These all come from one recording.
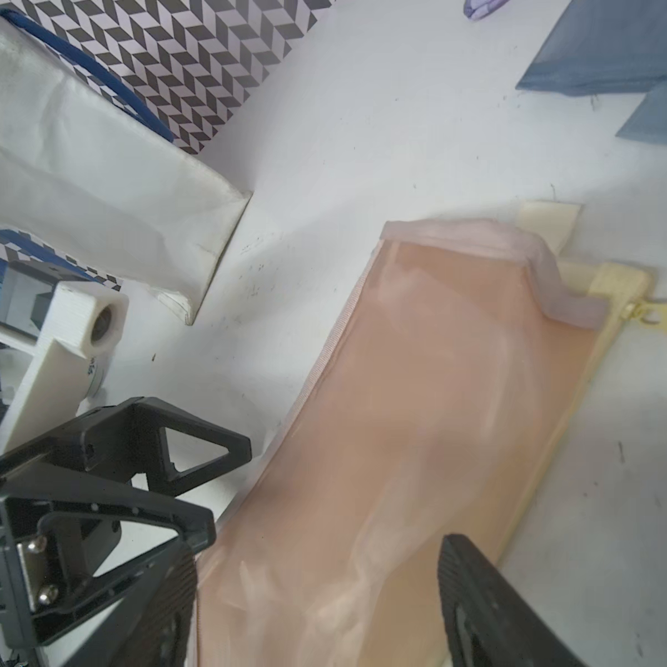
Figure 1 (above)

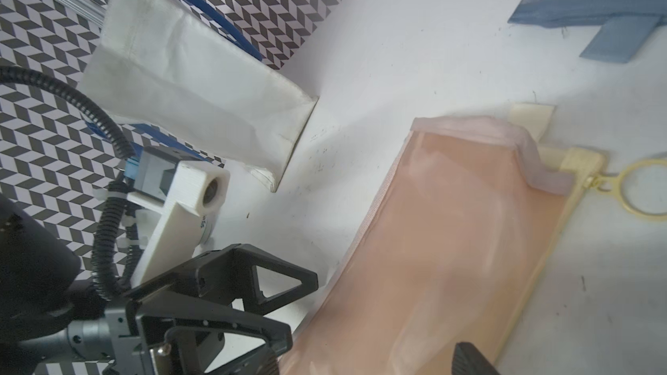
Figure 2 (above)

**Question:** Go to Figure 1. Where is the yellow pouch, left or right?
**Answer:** right

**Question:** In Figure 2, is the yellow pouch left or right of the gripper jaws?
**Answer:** right

